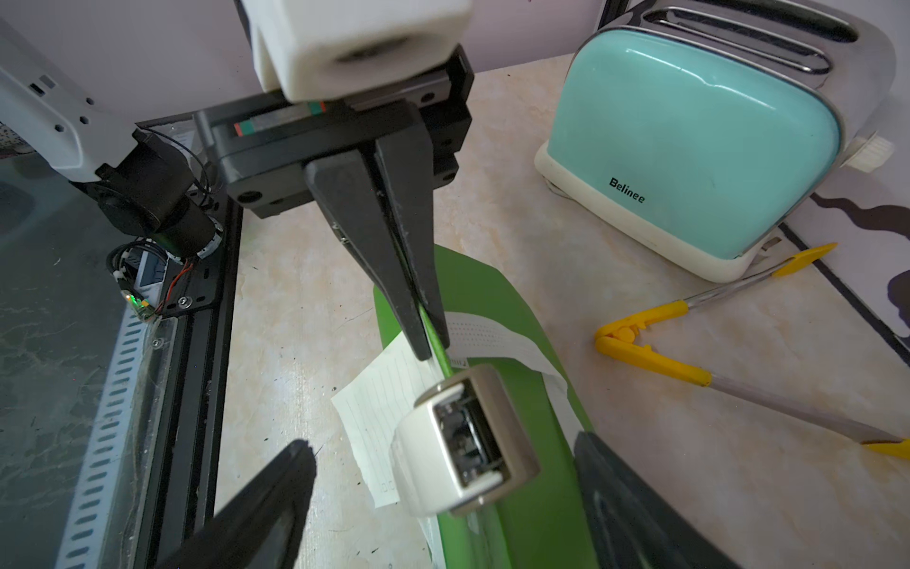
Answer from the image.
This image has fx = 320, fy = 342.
How far ahead along the tool axis is the mint toaster at pixel [718, 99] from the TCP? -> 25cm forward.
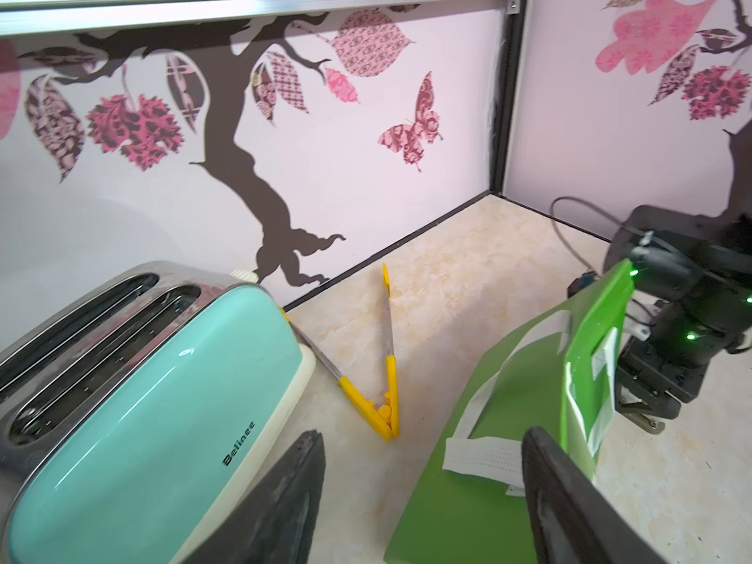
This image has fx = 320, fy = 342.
How far ahead along the tool axis is the mint toaster at pixel [123, 419] from the TCP? -> 10cm forward.
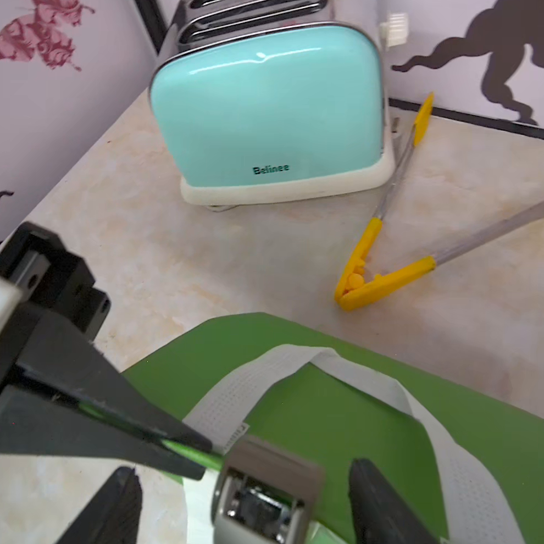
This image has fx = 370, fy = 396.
How far ahead along the tool axis is the mint toaster at pixel [265, 84] from the TCP? -> 34cm forward.
